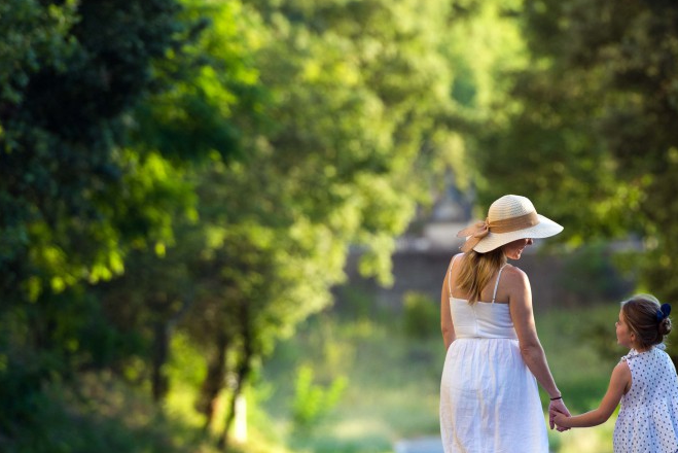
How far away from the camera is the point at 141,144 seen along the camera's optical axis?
4416cm

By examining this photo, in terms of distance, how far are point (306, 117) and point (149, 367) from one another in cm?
615

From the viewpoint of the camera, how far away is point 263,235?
219 feet

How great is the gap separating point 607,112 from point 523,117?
58.9ft

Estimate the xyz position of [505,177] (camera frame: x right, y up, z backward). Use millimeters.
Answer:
(3211, 942, -68932)

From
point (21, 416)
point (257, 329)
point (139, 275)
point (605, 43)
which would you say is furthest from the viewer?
point (257, 329)

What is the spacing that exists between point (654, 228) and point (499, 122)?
12.8 metres

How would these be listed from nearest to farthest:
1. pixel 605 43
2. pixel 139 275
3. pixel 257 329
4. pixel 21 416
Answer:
pixel 21 416 < pixel 605 43 < pixel 139 275 < pixel 257 329

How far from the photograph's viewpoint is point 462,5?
3117 inches

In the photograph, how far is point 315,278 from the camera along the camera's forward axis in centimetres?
7144

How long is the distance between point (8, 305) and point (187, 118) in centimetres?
753

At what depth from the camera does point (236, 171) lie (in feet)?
208

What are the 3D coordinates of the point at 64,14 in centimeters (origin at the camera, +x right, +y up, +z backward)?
(-249, 192, -3249)

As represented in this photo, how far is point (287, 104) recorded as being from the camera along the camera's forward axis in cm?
7136

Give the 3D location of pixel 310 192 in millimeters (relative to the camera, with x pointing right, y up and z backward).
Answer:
(-571, 683, -70959)

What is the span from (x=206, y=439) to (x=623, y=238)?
18631 mm

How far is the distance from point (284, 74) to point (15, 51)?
42200 mm

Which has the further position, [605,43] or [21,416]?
[605,43]

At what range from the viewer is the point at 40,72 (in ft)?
114

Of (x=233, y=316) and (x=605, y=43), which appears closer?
(x=605, y=43)

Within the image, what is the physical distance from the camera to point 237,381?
7461 centimetres

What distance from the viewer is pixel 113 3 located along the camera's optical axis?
115 feet

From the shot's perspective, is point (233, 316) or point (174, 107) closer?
point (174, 107)
